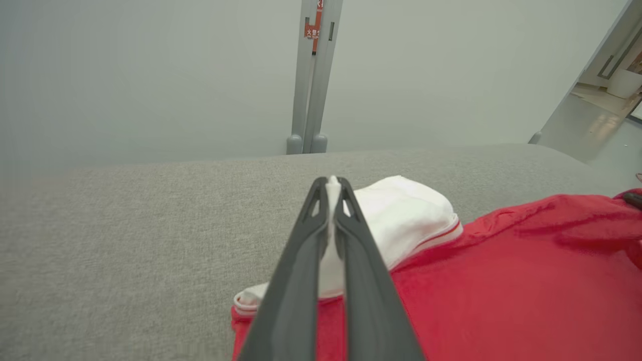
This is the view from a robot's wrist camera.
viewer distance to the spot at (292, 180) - 28 cm
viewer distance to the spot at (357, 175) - 30 cm
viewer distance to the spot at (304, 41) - 50 cm
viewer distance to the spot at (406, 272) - 20 cm
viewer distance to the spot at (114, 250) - 18 cm
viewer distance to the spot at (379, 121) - 68 cm
